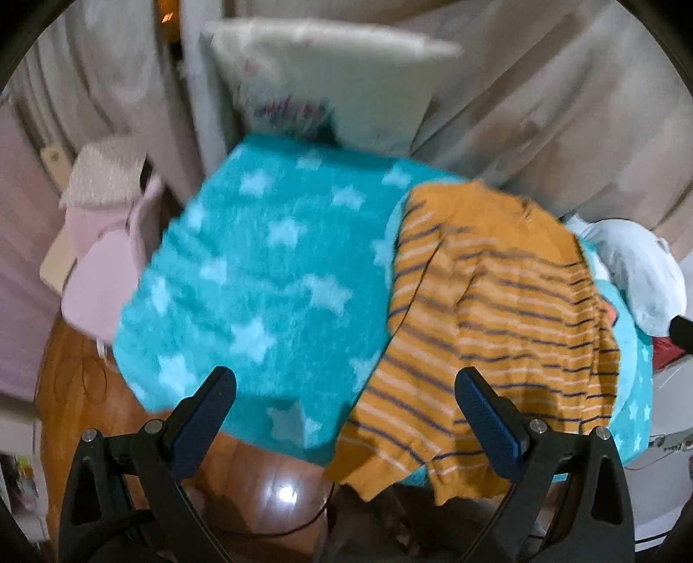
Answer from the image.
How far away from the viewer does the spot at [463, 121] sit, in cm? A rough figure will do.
39 centimetres
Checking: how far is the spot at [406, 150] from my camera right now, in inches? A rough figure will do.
18 inches
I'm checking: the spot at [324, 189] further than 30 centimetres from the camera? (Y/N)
Y
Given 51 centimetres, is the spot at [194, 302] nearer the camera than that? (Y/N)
Y
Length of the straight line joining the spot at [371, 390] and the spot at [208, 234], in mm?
304 millimetres
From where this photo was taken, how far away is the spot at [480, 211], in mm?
412 millimetres
